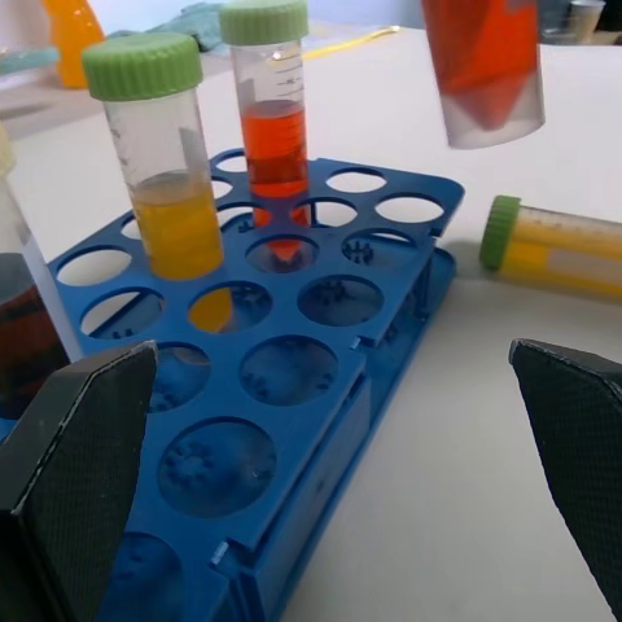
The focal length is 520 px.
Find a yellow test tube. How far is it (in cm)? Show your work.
Pixel: (535, 246)
Endpoints: (588, 292), (604, 220)
Apparent size = √((604 − 588)² + (292 − 220)²) = 74 px
Physical size ≈ 3.3 cm
Depth = focal length × physical size / apparent size = 520 × 3.3 / 74 = 23.2 cm
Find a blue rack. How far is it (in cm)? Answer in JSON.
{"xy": [267, 407], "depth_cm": 13.5}
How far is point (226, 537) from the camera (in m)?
0.108
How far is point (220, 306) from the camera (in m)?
0.194
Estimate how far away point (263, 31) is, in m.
0.191
